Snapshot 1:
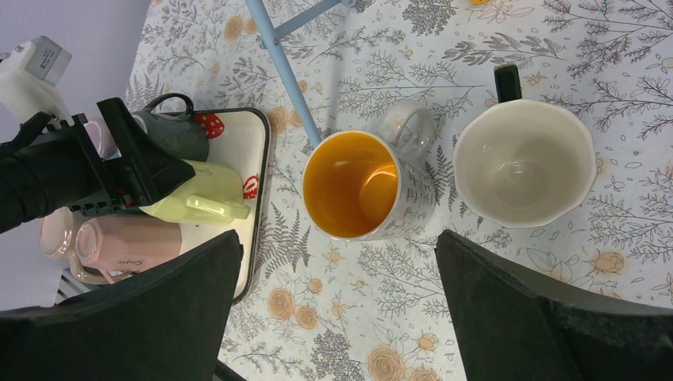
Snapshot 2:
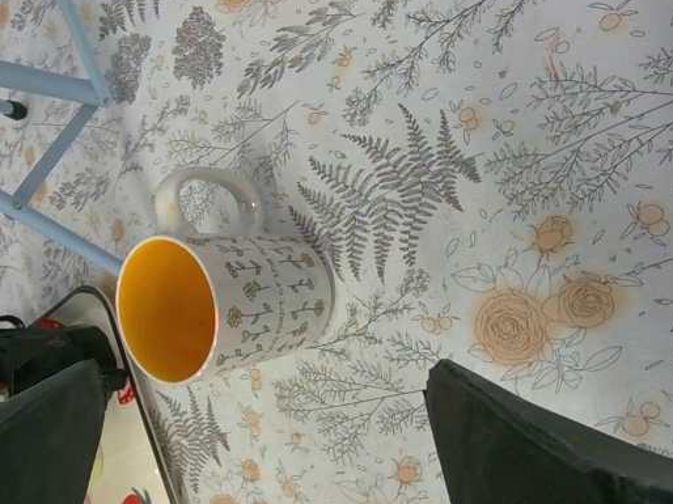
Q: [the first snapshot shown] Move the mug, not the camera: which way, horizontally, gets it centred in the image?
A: left
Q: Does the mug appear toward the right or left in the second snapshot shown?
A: left
